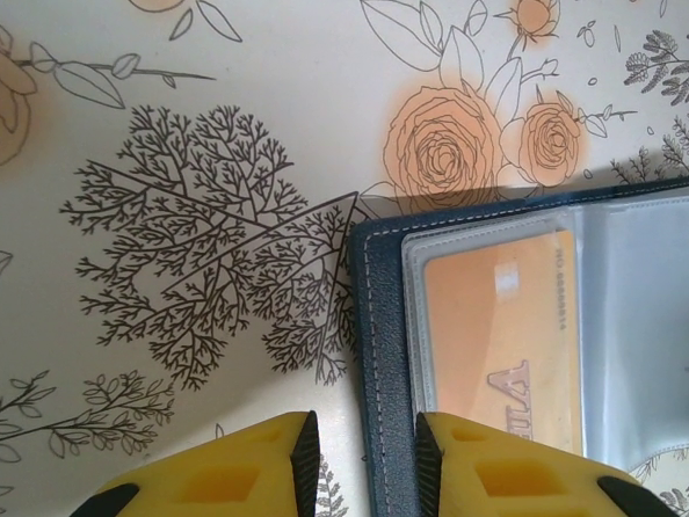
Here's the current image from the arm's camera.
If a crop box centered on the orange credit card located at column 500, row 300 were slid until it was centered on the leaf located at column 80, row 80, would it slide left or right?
Left.
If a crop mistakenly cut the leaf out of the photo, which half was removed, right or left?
Left.
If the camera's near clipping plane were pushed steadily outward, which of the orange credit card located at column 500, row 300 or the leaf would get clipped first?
The leaf.
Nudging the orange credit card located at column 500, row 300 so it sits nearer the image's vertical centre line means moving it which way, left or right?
Left.
